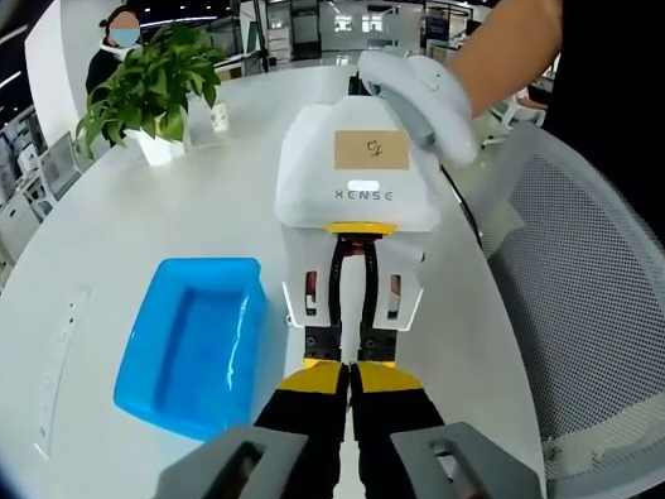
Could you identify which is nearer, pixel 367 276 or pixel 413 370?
pixel 367 276

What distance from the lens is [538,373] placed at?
0.635ft

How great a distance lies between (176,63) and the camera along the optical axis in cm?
38.5

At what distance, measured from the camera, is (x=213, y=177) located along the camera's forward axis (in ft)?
1.528

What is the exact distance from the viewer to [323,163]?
0.085 meters

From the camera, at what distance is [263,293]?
0.258 meters

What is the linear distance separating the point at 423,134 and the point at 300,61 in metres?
6.143

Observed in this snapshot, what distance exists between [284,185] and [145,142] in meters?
0.647

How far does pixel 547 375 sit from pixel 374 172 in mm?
273

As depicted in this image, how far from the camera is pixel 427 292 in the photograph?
26.6cm

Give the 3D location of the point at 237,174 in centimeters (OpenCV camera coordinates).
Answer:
(-17.7, -13.7, 46.0)

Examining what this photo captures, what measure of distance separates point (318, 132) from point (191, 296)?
263 millimetres

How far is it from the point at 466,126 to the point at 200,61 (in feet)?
1.941

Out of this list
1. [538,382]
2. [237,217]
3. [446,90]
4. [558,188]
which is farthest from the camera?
[237,217]

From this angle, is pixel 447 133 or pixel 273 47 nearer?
pixel 447 133

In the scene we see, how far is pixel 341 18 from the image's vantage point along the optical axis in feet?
13.092

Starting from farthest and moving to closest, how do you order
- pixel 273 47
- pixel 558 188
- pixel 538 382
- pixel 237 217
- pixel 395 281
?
1. pixel 273 47
2. pixel 237 217
3. pixel 558 188
4. pixel 538 382
5. pixel 395 281

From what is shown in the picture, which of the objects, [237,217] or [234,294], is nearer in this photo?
[234,294]

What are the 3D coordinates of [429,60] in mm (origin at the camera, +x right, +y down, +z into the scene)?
(35, -70, 76)

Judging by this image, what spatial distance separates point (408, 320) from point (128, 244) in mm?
443

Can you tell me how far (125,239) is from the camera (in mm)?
363

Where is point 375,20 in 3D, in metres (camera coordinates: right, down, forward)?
(0.815, -4.736, 3.968)

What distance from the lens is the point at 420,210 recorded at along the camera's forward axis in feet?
0.283
